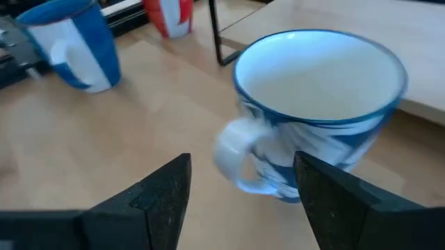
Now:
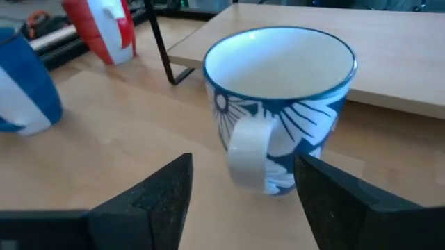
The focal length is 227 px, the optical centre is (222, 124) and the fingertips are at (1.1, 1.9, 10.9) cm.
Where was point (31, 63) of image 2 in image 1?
[101, 30]
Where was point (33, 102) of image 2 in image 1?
[99, 65]
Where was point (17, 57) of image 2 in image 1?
[91, 24]
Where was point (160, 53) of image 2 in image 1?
[214, 33]
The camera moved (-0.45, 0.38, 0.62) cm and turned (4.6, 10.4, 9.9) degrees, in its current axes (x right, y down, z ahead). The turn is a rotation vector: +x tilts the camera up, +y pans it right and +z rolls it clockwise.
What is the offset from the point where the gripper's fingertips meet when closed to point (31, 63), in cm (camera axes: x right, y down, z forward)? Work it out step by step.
In image 1: (101, 30)
Lens distortion: small
With the camera's turn undone = (101, 30) rotated by (-4.6, -10.4, -9.9) degrees = (31, 68)
Shift in y = 68 - 63 = 5 px, too small to triangulate
Depth ≈ 23.7 cm
Right of the camera ≈ -20.2 cm
Down from the camera ≈ -6.5 cm
Offset = (right, down, depth) - fingertips = (-20.2, -6.5, 23.7) - (1.1, 1.9, 10.9) = (-21.3, -8.4, 12.8) cm
Would the fingertips close on that exact spot? no
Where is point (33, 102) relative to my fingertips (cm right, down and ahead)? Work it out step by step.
In image 1: (99, 65)
Lens distortion: small
With the camera's turn undone = (99, 65) rotated by (-4.6, -10.4, -9.9) degrees = (34, 106)
Shift in y = 106 - 102 = 4 px, too small to triangulate
Depth ≈ 24.4 cm
Right of the camera ≈ -20.6 cm
Down from the camera ≈ -2.5 cm
Offset = (right, down, depth) - fingertips = (-20.6, -2.5, 24.4) - (1.1, 1.9, 10.9) = (-21.7, -4.4, 13.5) cm
Would the fingertips close on that exact spot? no
